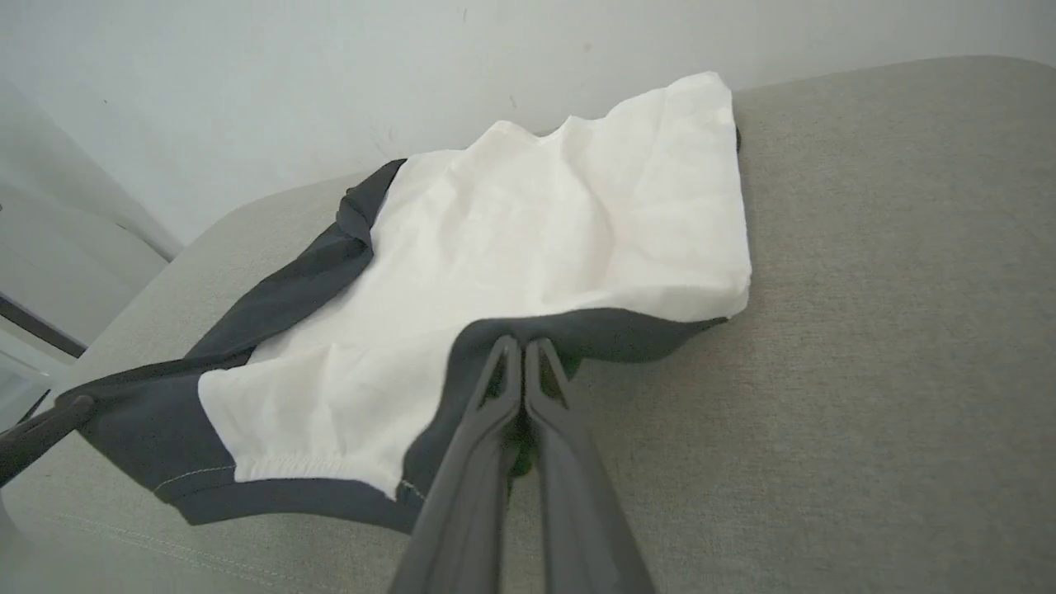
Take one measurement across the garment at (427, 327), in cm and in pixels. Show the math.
Real size ~ 42.8 cm
Edges: (167, 502), (733, 124)
Apparent size = sqrt((733 - 167)**2 + (502 - 124)**2) = 681 px
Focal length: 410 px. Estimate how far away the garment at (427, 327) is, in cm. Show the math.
Distance from the camera = focal length * real size / apparent size = 410 * 42.8 / 681 = 25.8 cm
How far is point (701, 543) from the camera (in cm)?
17.3
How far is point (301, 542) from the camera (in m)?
0.231
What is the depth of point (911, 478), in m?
0.159
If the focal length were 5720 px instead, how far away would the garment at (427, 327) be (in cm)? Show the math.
Distance from the camera = focal length * real size / apparent size = 5720 * 42.8 / 681 = 359.5 cm
